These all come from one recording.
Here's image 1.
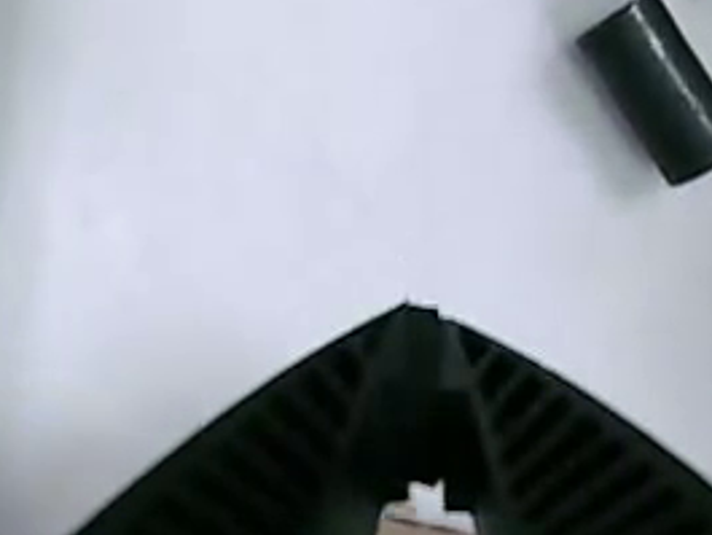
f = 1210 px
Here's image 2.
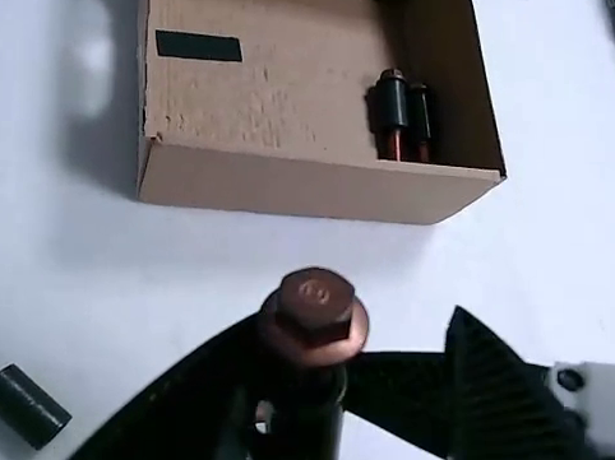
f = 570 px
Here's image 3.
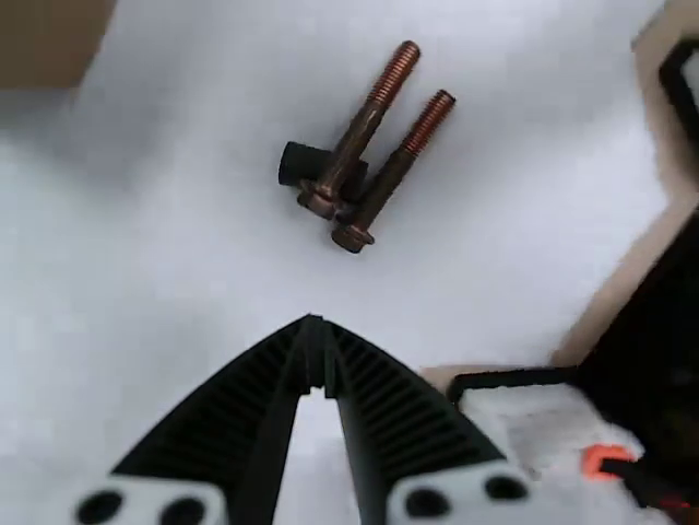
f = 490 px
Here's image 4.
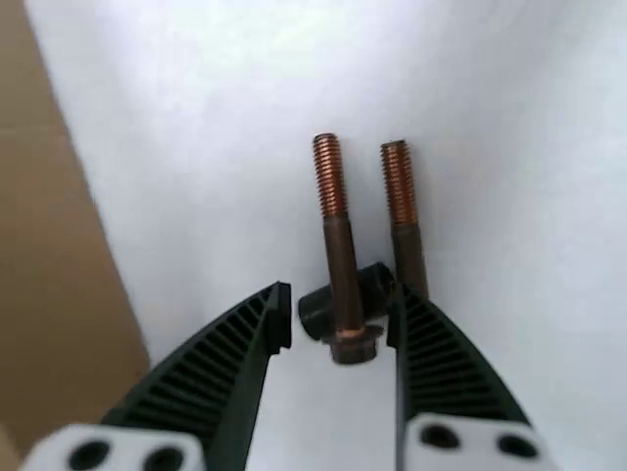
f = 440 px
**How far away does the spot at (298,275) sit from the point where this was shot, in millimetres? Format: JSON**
{"value_mm": 172}

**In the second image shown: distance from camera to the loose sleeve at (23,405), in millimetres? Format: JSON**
{"value_mm": 232}

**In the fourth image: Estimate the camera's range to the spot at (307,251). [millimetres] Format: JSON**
{"value_mm": 168}

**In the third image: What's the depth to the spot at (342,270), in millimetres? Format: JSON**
{"value_mm": 223}

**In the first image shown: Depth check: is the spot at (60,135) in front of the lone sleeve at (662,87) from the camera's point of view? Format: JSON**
{"value": false}

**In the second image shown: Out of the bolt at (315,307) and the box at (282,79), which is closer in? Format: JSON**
{"value": "bolt"}

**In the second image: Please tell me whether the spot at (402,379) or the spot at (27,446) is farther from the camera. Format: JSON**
{"value": "spot at (27,446)"}

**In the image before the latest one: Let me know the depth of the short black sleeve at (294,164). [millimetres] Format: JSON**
{"value_mm": 193}

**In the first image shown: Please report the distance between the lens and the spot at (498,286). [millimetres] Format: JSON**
{"value_mm": 235}

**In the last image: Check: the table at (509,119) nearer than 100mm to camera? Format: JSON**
{"value": false}

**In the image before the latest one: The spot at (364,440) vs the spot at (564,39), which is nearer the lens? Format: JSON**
{"value": "spot at (364,440)"}

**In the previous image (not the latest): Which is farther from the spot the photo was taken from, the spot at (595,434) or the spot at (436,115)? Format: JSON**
{"value": "spot at (595,434)"}

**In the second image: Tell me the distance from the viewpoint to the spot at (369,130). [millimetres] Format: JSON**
{"value_mm": 376}

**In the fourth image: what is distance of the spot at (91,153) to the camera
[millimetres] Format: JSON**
{"value_mm": 184}

